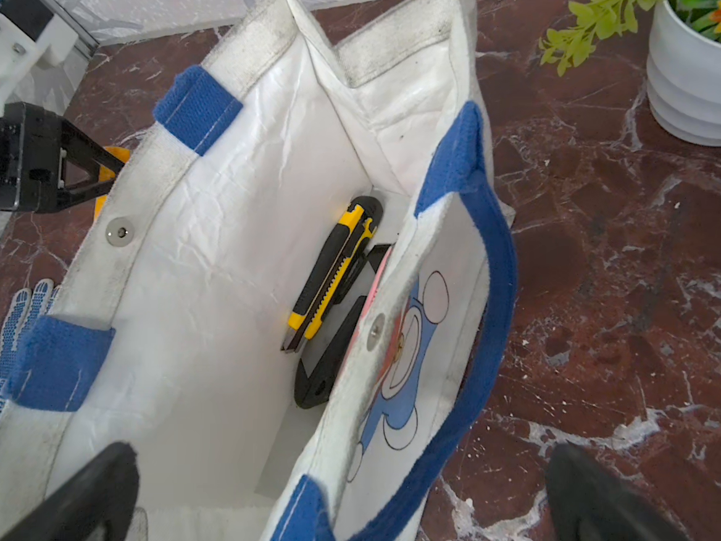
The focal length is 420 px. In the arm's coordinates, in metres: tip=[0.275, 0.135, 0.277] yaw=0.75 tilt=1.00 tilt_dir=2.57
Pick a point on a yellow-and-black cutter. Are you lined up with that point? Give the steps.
Yellow-and-black cutter: pixel (354, 230)
Spot straight below the gripper: (466, 465)
Error right in the picture ≈ -0.074 m
Error up in the picture ≈ 0.183 m
Picture right, in the arm's axes = (cos(yaw), sin(yaw)) = (cos(0.75), sin(0.75)) = (0.732, 0.682)
Picture up, in the arm's axes = (-sin(yaw), cos(yaw)) = (-0.682, 0.732)
Move = error right × picture right + error up × picture up = -0.074 × (0.732, 0.682) + 0.183 × (-0.682, 0.732) = (-0.179, 0.083) m
New position = tip + move = (0.275, 0.135) + (-0.179, 0.083) = (0.096, 0.218) m
Distance to move = √((-0.179)² + 0.083²) = 0.197 m
Lined up (within 0.02 m)? 0.197 ≥ 0.02, so no
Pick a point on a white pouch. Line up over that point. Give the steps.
White pouch: pixel (250, 454)
Spot straight below the gripper: (466, 465)
Error right in the picture ≈ -0.158 m
Error up in the picture ≈ 0.006 m
Picture right, in the arm's axes = (cos(yaw), sin(yaw)) = (cos(0.75), sin(0.75)) = (0.732, 0.682)
Picture up, in the arm's axes = (-sin(yaw), cos(yaw)) = (-0.682, 0.732)
Move = error right × picture right + error up × picture up = -0.158 × (0.732, 0.682) + 0.006 × (-0.682, 0.732) = (-0.120, -0.103) m
New position = tip + move = (0.275, 0.135) + (-0.120, -0.103) = (0.155, 0.032) m
Distance to move = √((-0.120)² + (-0.103)²) = 0.158 m
Lined up before the move (within 0.02 m)? 0.158 ≥ 0.02, so no
